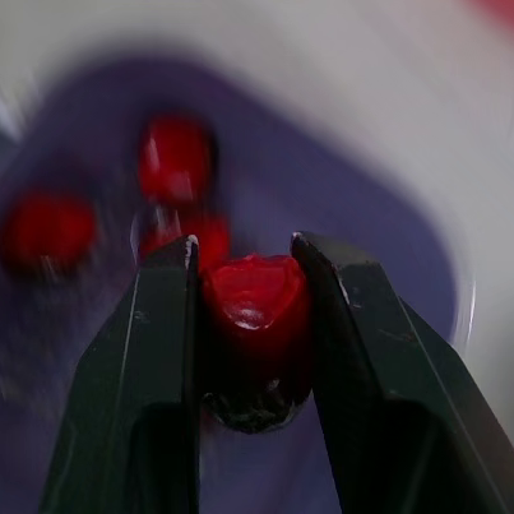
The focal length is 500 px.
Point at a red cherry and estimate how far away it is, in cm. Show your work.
Pixel: (177, 146)
Endpoints: (139, 160), (212, 160)
Size in pixels = 212 - 139 = 73 px
Actual size ≈ 3.1 cm
Distance = focal length × actual size / size in pixels = 500 × 3.1 / 73 = 21.2 cm
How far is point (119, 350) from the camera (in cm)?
6.3
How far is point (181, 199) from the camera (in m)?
0.203
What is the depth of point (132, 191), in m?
0.211
